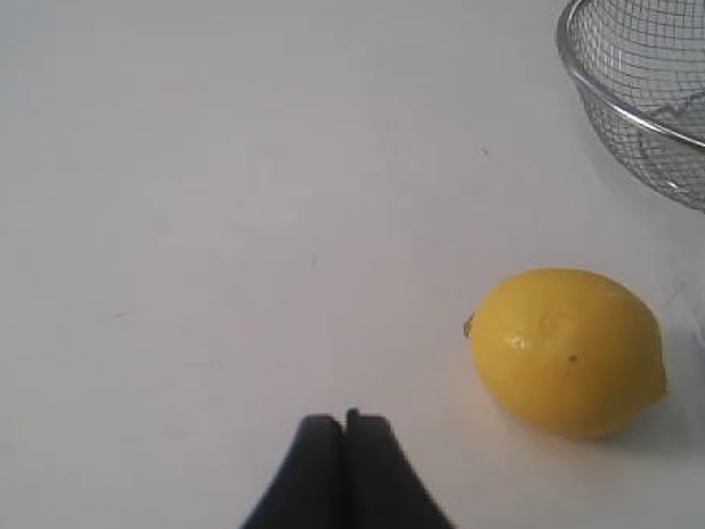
Prompt: Is it more than 70 centimetres from the camera to the surface at 437,278?
Response: No.

Prompt: Which is closer to the camera if you compare the surface at 459,135 and the surface at 312,46?
Response: The surface at 459,135.

Prompt: Which object lies further away from the lens, the surface at 497,237 or the surface at 527,86?
Response: The surface at 527,86.

Prompt: What's the z-distance of the surface at 154,227 from the camera?
Response: Approx. 35.7 centimetres.

Prompt: please estimate depth for the surface at 451,267
Response: Approx. 33.8 centimetres.

Prompt: Distance between the surface at 451,267 and the surface at 459,135 please
Response: Approx. 10.9 centimetres.

